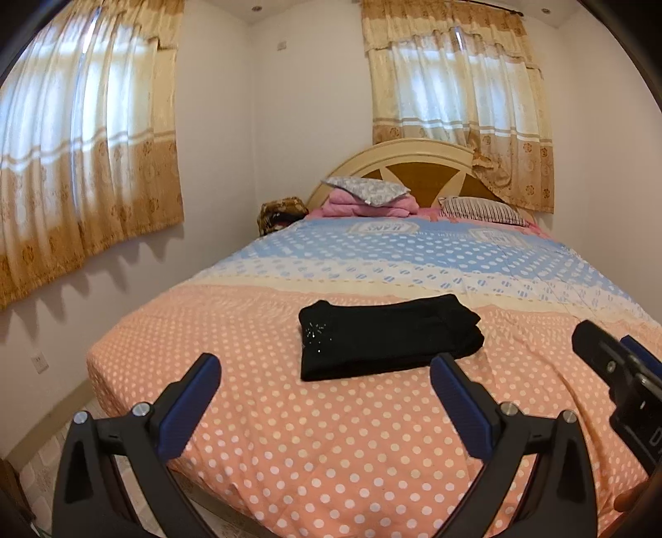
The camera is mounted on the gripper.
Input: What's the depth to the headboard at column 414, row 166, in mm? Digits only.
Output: 1736
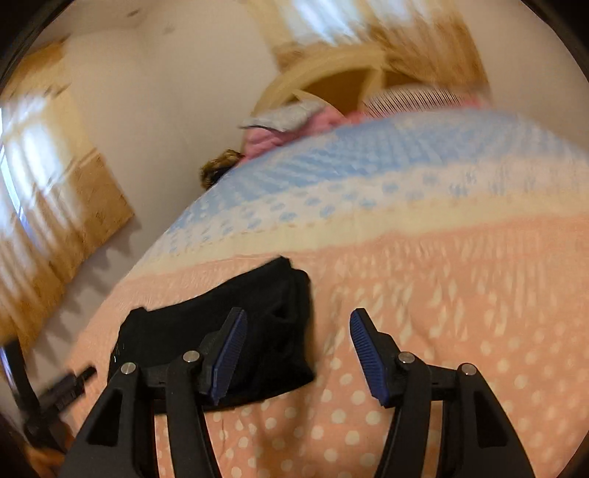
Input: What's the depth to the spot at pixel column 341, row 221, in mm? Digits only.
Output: 286
